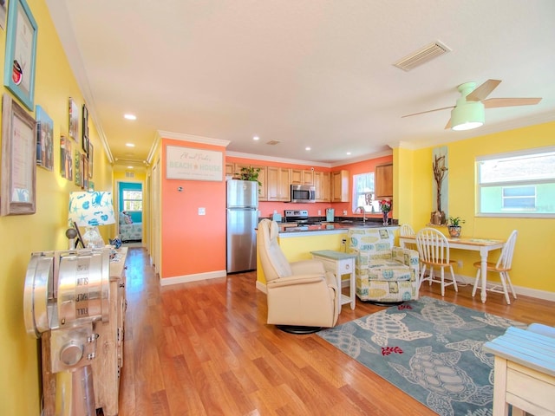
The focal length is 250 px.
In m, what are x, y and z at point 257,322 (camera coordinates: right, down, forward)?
(-0.22, 1.27, 2.78)

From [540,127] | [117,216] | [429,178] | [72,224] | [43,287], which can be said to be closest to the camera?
[43,287]

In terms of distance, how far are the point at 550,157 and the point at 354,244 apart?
3000 millimetres

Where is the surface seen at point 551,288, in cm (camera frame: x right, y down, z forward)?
(377, 110, 345)

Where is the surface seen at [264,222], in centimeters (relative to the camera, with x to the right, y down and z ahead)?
(-14, 16, 282)

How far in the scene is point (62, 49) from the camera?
6.12 ft

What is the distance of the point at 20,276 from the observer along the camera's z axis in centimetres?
117

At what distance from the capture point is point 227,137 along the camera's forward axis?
446 centimetres

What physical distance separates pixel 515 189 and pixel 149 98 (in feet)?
17.4

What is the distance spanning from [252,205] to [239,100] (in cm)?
244

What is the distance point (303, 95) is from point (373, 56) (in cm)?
89

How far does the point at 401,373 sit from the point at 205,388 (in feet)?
4.82

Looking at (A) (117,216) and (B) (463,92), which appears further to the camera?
(A) (117,216)

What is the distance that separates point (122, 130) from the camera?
13.6ft

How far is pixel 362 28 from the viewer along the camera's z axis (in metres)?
1.76

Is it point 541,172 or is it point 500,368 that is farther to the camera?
point 541,172

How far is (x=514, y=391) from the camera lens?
107 cm

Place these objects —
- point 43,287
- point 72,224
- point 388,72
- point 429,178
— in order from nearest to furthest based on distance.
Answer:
point 43,287, point 72,224, point 388,72, point 429,178

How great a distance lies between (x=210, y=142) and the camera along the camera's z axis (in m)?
4.55

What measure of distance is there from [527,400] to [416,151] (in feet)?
15.6

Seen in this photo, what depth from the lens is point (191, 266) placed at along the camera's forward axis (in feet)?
14.4

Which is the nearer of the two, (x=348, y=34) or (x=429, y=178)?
(x=348, y=34)

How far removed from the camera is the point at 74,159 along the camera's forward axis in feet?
7.58
